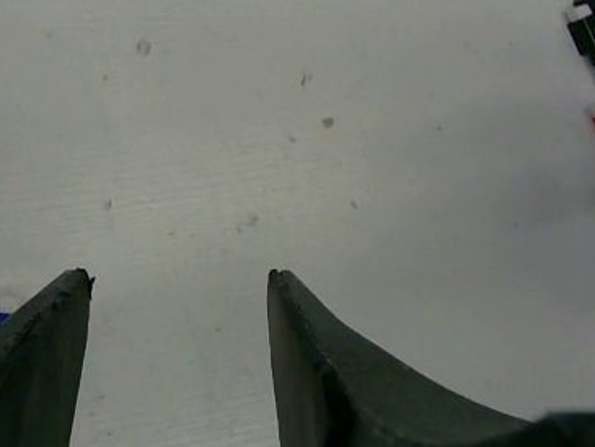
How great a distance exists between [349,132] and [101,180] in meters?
0.139

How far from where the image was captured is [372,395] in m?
0.083

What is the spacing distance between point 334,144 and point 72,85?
0.470ft

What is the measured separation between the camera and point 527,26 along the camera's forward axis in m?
0.410

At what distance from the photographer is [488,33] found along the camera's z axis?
398 millimetres

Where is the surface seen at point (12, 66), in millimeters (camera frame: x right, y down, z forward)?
(-137, -75, 287)

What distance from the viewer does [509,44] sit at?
1.325ft

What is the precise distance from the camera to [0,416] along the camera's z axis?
0.083m

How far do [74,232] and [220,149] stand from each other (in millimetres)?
85

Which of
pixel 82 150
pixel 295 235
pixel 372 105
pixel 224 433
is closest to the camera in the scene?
pixel 82 150

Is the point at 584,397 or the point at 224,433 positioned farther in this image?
the point at 584,397

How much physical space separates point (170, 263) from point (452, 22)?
0.224 metres

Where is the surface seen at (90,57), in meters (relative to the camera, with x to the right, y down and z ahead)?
(-0.103, -0.082, 0.302)

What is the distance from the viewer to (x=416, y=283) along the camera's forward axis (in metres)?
0.368

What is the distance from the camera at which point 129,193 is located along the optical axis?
307 millimetres

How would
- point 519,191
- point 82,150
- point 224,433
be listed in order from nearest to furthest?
point 82,150 < point 224,433 < point 519,191

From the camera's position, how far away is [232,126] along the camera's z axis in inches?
12.97

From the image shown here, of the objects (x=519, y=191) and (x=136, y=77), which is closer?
(x=136, y=77)

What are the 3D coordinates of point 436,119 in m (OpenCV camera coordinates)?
(0.080, -0.061, 0.379)

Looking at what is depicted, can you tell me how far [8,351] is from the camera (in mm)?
94

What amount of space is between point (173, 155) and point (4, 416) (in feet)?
0.791

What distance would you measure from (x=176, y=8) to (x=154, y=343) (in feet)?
0.560

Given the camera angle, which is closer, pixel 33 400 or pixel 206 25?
pixel 33 400
